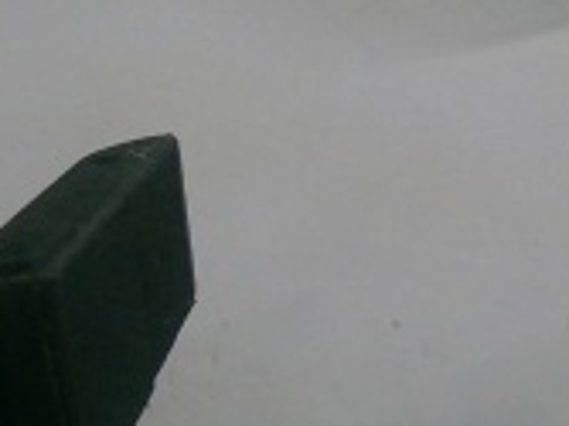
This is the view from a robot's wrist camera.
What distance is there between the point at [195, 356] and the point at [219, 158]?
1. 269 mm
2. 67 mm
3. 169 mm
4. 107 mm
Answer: 2
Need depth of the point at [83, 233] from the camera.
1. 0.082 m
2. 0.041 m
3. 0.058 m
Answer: 1
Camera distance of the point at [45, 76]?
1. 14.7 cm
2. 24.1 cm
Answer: 2
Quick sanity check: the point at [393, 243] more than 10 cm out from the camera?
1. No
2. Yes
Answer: 2
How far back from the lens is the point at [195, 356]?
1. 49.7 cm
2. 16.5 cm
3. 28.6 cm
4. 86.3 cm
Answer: 2
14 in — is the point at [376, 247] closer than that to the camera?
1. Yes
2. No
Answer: 1
